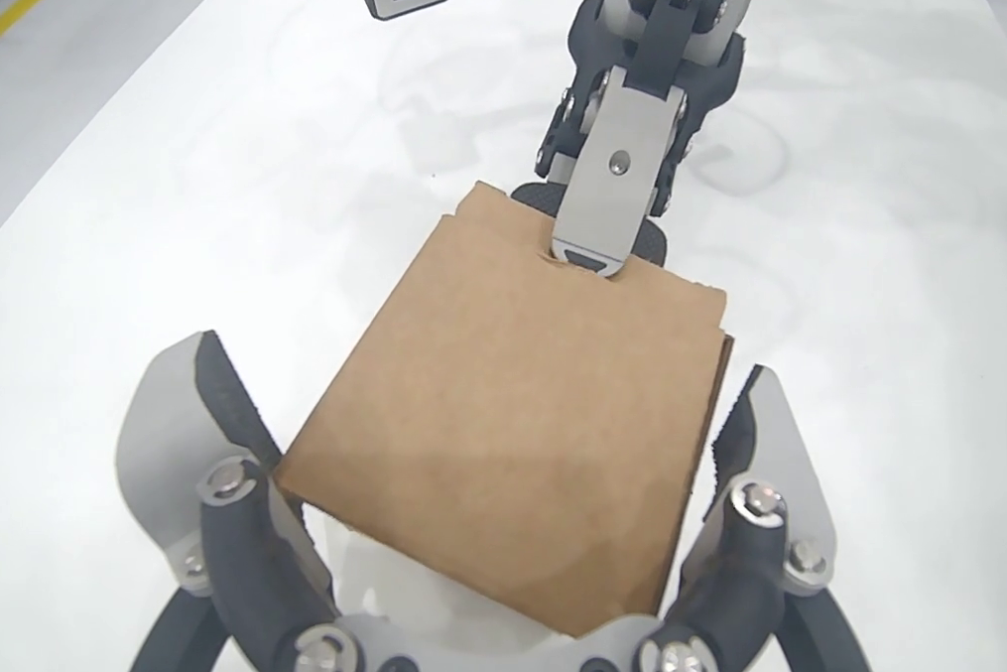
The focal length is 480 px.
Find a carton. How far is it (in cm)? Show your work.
Location: (534, 329)
Edge pixels: (369, 326), (690, 486)
Apparent span = √((690 − 369)² + (486 − 326)²) = 359 px
Physical span ≈ 8.2 cm
Distance = focal length × physical span / apparent span = 480 × 8.2 / 359 = 11.0 cm
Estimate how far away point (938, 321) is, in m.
0.22
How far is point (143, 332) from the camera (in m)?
0.19
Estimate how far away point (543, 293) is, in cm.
12.1
